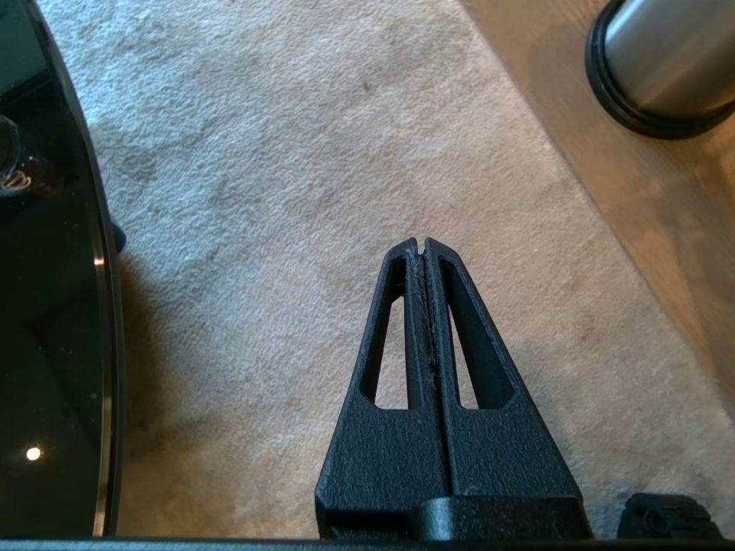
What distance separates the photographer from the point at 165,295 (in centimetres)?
67.1

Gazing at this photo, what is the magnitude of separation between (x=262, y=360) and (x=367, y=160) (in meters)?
0.305

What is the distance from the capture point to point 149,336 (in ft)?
2.179

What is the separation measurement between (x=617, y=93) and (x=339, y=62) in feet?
1.275

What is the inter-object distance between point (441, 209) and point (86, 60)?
544 mm

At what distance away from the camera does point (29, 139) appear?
250mm

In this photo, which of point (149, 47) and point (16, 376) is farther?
point (149, 47)

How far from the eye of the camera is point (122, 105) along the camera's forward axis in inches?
27.81

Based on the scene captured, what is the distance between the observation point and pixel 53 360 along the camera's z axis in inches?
8.93

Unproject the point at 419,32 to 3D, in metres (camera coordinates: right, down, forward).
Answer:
(0.074, -0.347, 0.715)

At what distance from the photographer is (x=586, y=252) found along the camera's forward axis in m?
0.671

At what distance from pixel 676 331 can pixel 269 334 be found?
0.544m

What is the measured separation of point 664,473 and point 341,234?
0.527 m

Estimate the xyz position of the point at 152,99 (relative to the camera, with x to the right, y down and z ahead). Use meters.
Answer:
(-0.301, -0.246, 0.707)

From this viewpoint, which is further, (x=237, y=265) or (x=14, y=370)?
(x=237, y=265)

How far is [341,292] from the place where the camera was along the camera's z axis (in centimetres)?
66.8

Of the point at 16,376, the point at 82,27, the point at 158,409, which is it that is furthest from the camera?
the point at 82,27

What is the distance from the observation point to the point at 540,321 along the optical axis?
66.0 cm

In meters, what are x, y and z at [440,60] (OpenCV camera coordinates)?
(0.104, -0.305, 0.710)

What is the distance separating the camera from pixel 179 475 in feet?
2.106

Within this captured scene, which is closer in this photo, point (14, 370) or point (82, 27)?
point (14, 370)

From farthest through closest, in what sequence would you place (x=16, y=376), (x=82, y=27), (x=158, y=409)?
(x=82, y=27) > (x=158, y=409) > (x=16, y=376)

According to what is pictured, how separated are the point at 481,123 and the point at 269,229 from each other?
328mm
